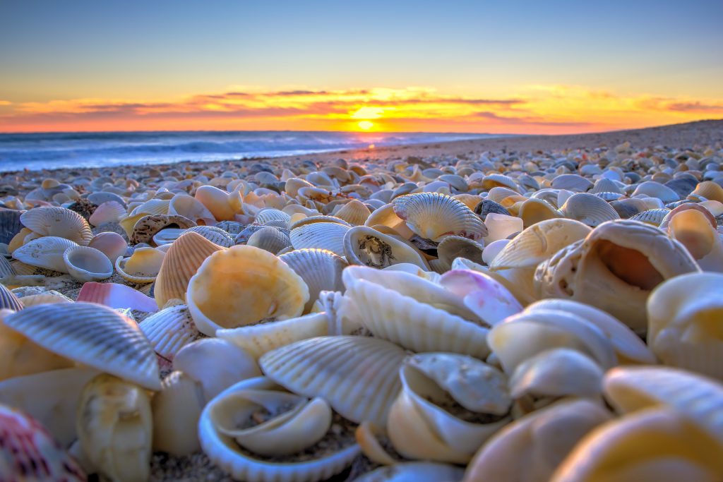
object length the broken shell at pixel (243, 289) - 4.9 cm
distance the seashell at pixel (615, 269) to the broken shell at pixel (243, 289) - 14.6 cm
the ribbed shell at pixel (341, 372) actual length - 4.3 cm
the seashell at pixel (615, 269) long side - 5.2 cm
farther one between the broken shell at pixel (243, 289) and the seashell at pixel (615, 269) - the broken shell
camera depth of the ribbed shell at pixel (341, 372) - 21.4 cm
